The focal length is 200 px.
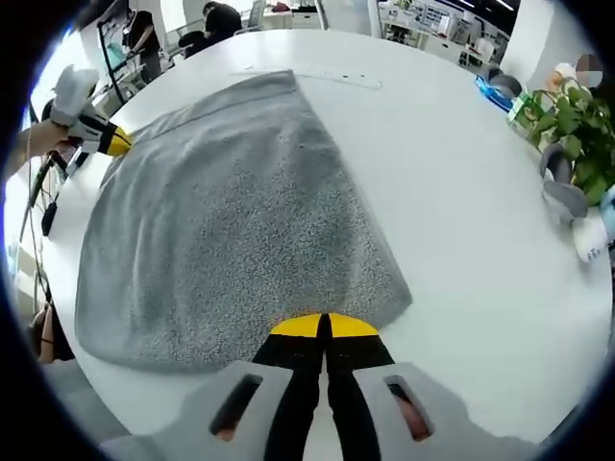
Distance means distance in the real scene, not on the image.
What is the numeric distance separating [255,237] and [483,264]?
194 millimetres

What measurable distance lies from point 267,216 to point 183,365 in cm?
13.3

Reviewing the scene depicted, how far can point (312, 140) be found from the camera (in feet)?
0.60

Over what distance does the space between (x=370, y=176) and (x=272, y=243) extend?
0.331 feet

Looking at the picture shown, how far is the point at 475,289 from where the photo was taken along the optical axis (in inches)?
4.96

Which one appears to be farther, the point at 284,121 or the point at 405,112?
the point at 405,112

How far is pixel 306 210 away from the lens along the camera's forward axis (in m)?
0.14

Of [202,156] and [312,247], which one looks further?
[202,156]

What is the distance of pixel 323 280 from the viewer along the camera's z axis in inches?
4.94

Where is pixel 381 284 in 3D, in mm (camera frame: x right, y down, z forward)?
(42, 39, 125)

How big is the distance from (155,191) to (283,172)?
5.69 inches

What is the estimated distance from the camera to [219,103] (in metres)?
0.23

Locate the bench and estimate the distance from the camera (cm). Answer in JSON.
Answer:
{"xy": [461, 211], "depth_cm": 15.8}

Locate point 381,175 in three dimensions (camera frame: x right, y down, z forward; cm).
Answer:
(5.7, -4.5, 17.2)

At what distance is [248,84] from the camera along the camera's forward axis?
246 mm

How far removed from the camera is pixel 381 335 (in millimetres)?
114

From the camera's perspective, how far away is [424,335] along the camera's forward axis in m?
0.11

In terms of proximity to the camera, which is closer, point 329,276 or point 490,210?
point 329,276
